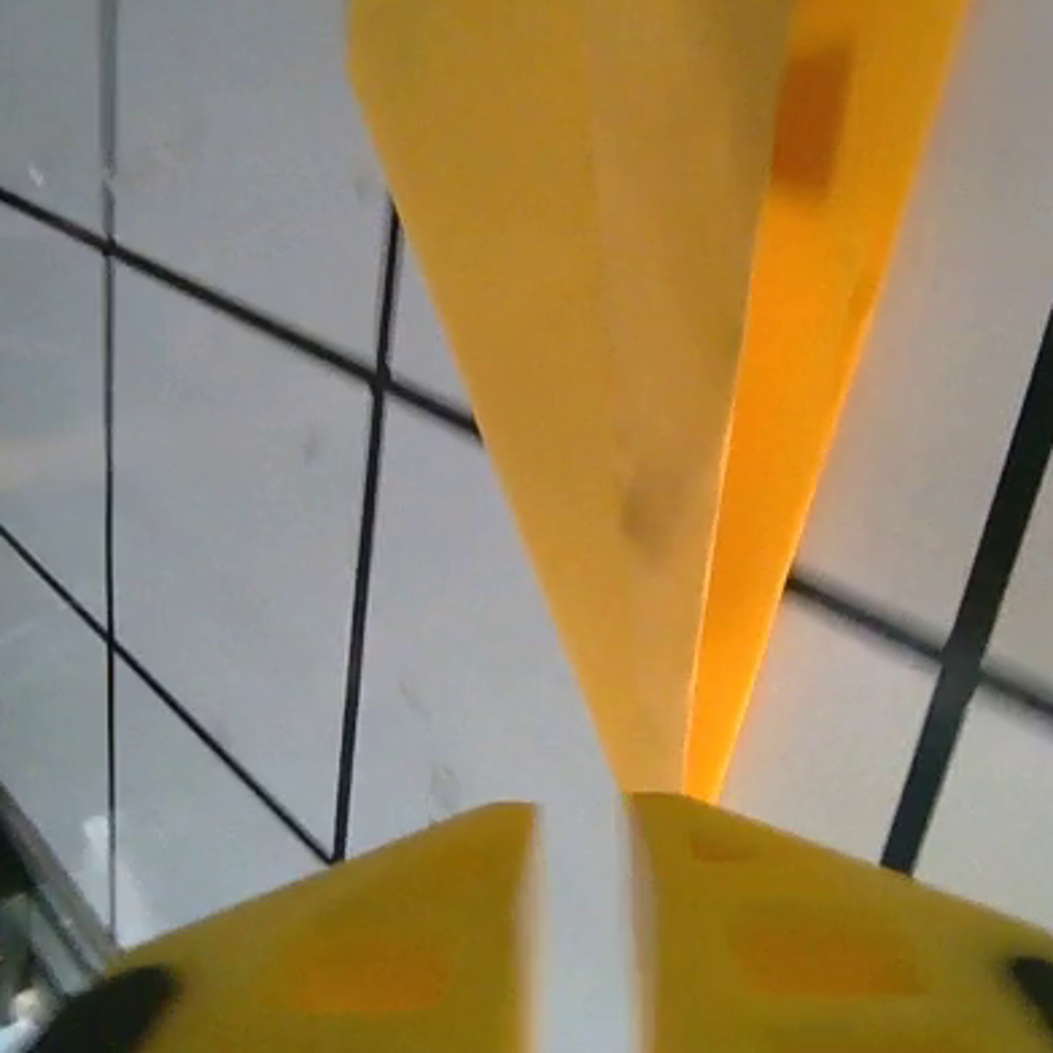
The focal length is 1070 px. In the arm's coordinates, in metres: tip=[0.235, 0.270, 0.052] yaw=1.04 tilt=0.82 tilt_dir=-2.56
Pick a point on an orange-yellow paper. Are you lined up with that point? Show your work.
Orange-yellow paper: at (655, 30)
Spot straight below the gripper: (831, 719)
Offset right in the image ≈ -0.022 m
Offset up in the image ≈ 0.080 m
Image right, in the arm's axes = (cos(yaw), sin(yaw)) = (cos(1.04), sin(1.04)) = (0.506, 0.862)
Image up, in the arm's axes = (-sin(yaw), cos(yaw)) = (-0.862, 0.506)
Move = offset right × image right + offset up × image up = -0.022 × (0.506, 0.862) + 0.080 × (-0.862, 0.506) = (-0.080, 0.022) m
Goal = tip + move = (0.235, 0.270) + (-0.080, 0.022) = (0.155, 0.292) m
Distance to move = √((-0.080)² + 0.022²) = 0.083 m
Lined up (within 0.02 m)? 0.083 ≥ 0.02, so no
